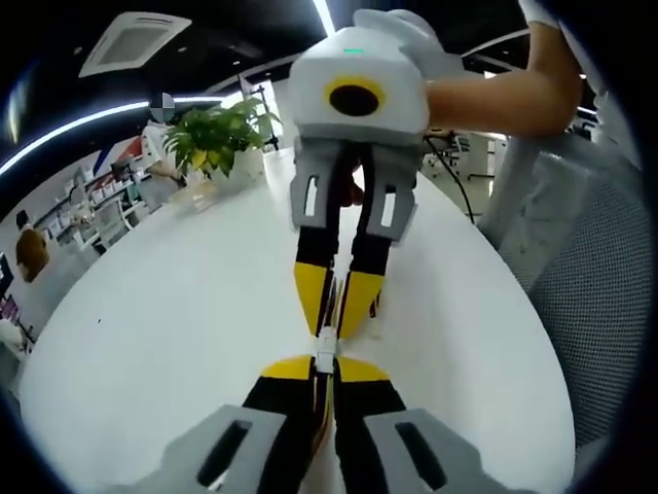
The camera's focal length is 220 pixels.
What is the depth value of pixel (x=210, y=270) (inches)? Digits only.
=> 10.7
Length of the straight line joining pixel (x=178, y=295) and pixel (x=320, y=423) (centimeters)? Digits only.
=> 24.2
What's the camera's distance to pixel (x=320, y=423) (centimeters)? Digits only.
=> 9.4
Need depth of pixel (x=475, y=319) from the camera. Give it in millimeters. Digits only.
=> 141
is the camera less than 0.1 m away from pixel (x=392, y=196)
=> no
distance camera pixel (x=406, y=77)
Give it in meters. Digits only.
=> 0.069
